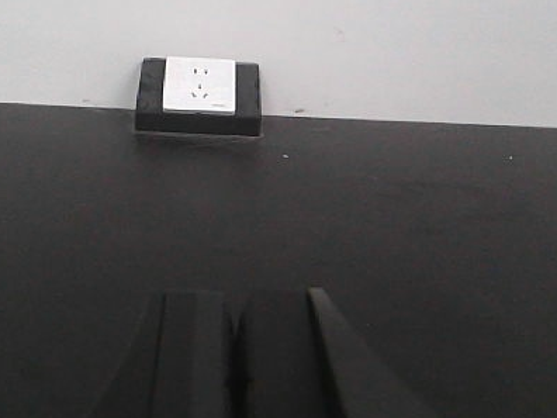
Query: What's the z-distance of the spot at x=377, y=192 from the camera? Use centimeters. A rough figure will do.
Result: 64 centimeters.
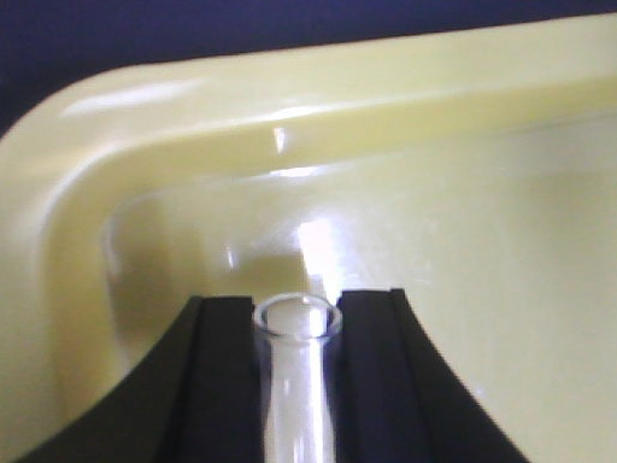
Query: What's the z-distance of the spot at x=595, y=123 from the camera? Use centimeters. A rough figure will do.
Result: 18 centimeters.
